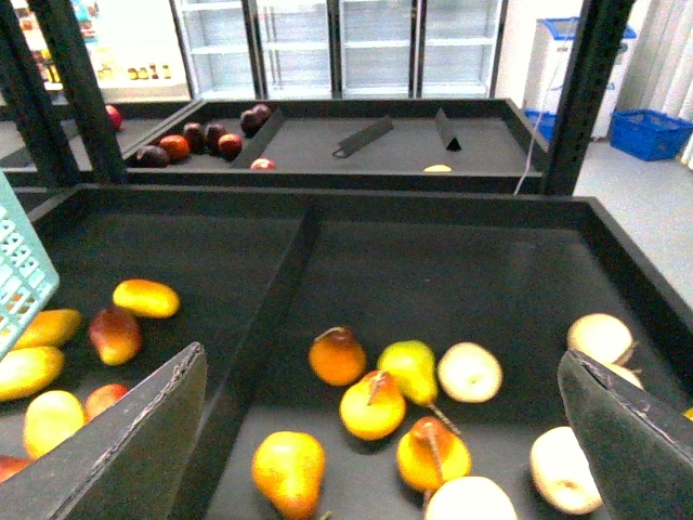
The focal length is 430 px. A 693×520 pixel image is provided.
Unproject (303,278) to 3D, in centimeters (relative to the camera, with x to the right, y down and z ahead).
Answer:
(-8.1, 2.5, 81.1)

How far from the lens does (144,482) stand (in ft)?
0.25

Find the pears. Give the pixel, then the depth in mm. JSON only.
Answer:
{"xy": [374, 404], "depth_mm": 507}

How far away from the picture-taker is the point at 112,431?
70 millimetres

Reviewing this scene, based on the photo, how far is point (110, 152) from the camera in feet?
3.47

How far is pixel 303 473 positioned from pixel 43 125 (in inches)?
40.72

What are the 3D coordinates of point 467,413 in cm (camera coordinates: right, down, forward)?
(15.4, 18.9, 54.9)

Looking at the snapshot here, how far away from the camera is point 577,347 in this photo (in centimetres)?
60.4

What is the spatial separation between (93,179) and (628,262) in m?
1.25

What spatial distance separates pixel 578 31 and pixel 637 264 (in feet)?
1.46

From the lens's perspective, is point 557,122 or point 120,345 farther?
point 557,122

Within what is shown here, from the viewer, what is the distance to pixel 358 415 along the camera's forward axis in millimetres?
504

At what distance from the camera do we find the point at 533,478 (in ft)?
1.54

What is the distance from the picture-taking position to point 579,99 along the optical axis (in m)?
0.85

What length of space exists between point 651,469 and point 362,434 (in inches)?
18.32

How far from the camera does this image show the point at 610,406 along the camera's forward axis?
82 mm

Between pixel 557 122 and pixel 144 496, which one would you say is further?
pixel 557 122

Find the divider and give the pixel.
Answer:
[276, 304]

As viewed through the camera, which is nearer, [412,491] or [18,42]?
[412,491]
